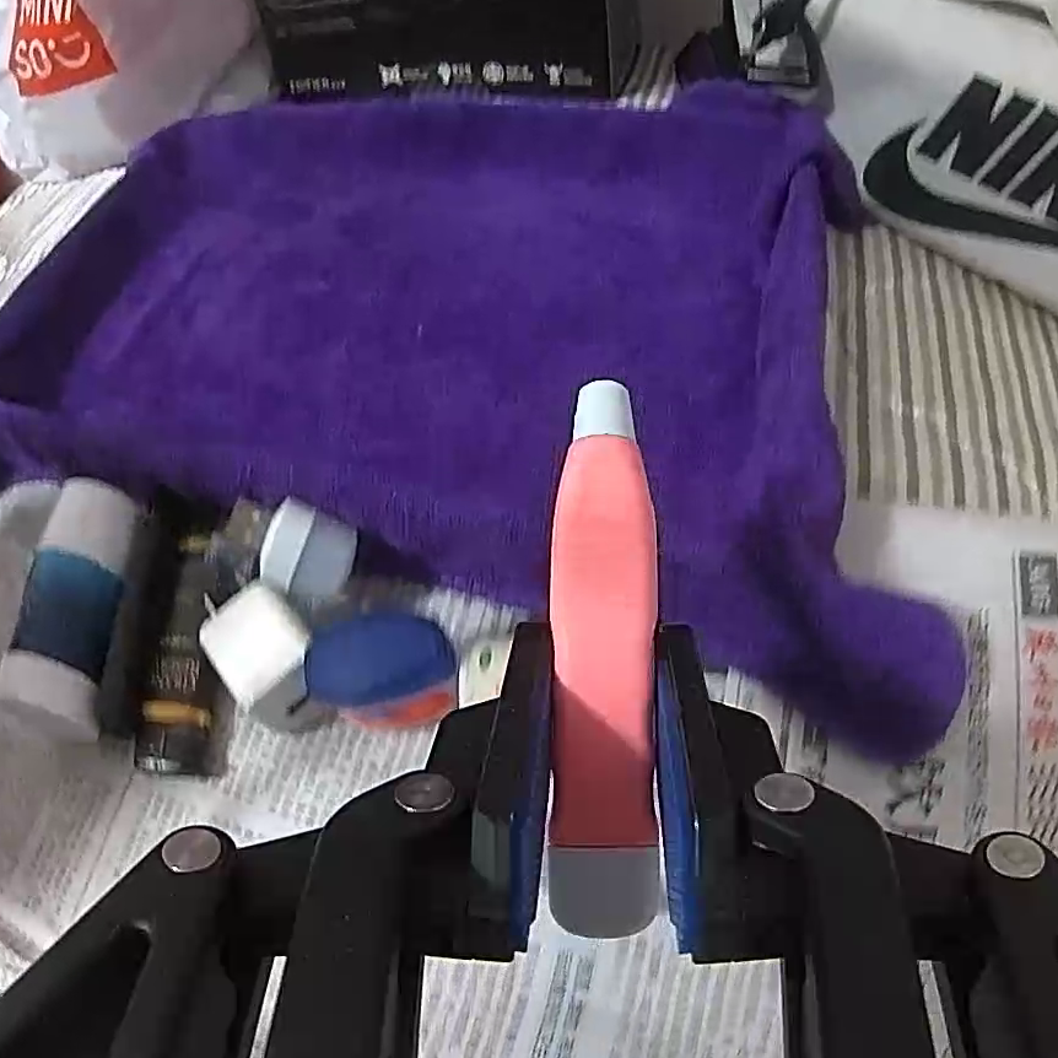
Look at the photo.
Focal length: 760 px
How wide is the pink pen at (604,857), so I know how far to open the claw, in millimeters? 15 millimeters.
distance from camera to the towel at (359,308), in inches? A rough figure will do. 11 inches.
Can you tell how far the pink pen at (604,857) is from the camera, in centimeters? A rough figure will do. 10 centimeters.
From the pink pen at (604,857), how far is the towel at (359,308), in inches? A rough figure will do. 9 inches.
